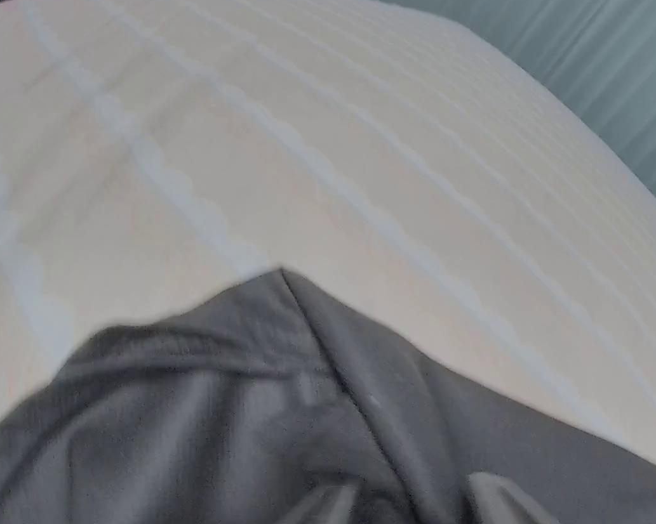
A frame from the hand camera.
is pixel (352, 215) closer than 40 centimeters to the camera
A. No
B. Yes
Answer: B
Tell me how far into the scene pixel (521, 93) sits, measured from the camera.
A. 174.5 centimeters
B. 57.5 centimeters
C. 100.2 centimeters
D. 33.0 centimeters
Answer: B
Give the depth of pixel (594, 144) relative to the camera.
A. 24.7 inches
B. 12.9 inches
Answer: A
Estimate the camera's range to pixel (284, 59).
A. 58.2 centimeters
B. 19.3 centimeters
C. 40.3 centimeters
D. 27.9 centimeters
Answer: D
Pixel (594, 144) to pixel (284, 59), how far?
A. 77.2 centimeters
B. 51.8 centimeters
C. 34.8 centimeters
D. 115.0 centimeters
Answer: A
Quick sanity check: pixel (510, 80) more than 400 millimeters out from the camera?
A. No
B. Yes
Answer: B
